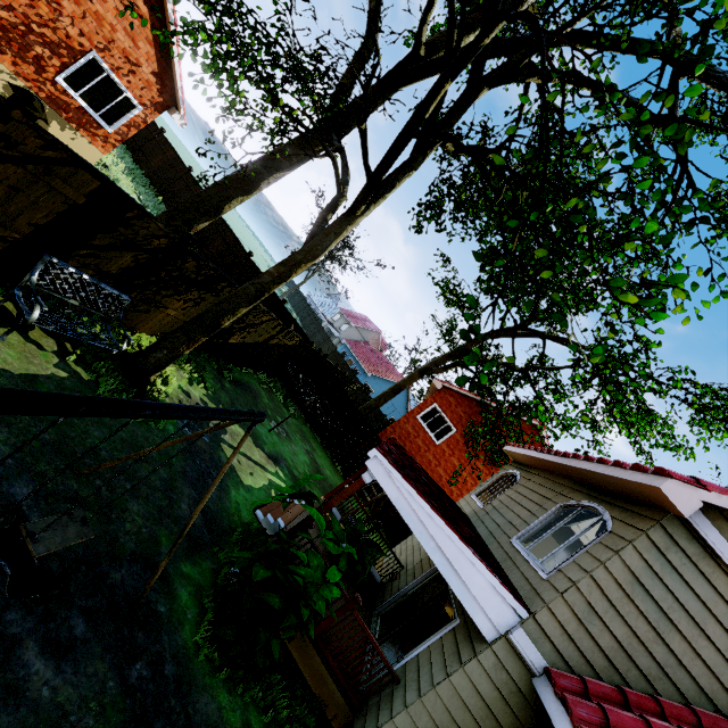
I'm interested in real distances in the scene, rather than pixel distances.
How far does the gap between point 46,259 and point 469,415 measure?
1984 cm

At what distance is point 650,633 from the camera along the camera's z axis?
501 cm

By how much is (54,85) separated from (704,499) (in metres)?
17.9

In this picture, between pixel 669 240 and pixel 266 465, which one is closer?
pixel 669 240

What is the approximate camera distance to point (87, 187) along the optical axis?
17.1ft

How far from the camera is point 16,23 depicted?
9258mm

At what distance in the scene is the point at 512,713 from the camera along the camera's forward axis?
5047mm

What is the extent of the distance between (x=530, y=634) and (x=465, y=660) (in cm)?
101

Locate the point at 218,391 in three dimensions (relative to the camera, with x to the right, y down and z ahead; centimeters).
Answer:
(-414, 79, 1038)

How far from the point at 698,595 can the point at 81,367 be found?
9.84 meters

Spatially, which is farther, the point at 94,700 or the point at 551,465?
the point at 551,465

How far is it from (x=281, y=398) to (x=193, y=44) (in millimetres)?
11970

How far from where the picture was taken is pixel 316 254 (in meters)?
7.18

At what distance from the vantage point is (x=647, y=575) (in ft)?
16.8

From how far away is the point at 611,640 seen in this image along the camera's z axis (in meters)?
5.05

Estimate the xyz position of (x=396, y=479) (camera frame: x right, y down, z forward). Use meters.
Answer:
(0.52, 1.83, 5.79)

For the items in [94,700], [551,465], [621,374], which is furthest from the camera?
[621,374]

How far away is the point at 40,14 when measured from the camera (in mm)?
9375

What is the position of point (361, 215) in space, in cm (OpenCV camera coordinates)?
(-6, -299, 734)

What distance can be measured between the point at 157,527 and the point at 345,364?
36359mm

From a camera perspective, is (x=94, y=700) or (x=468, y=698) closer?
(x=94, y=700)

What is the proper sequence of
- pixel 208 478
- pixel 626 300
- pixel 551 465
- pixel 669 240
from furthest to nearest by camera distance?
pixel 551 465
pixel 208 478
pixel 626 300
pixel 669 240

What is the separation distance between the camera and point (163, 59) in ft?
38.4
